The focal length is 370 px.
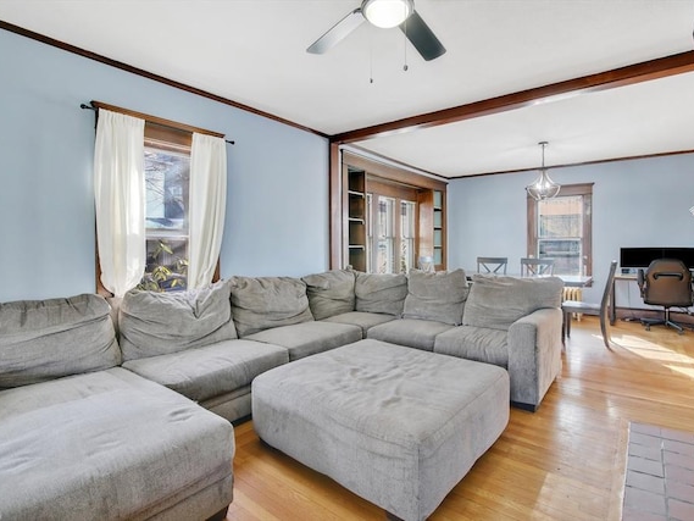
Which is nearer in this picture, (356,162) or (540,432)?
(540,432)

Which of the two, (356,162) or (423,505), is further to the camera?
(356,162)

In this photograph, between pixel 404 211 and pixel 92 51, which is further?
pixel 404 211

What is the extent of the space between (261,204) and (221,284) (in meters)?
1.03

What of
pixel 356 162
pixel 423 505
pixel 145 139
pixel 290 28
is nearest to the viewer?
pixel 423 505

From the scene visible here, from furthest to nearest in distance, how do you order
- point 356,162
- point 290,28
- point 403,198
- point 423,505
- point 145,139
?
point 403,198
point 356,162
point 145,139
point 290,28
point 423,505

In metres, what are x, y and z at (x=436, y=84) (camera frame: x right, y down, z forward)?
(0.75, -1.49, 3.13)

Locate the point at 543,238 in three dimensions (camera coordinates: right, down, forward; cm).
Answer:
(351, -39, 655)

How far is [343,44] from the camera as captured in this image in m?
2.48

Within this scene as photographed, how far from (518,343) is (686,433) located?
1.03 meters

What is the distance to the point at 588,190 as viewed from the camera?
599 cm

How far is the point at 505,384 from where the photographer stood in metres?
2.17

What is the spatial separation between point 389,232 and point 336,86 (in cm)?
327

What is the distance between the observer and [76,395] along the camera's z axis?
1869 millimetres

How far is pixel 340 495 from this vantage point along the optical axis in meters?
1.76

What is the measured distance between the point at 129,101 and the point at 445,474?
319 centimetres

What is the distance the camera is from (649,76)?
8.98 ft

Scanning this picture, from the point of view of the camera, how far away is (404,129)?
4.08 metres

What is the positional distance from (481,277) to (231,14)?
2810 mm

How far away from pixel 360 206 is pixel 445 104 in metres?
2.01

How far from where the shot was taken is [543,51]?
2.58 metres

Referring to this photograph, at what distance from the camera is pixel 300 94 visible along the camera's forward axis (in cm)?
334

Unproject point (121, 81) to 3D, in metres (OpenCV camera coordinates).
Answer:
(-1.67, -1.33, 2.80)
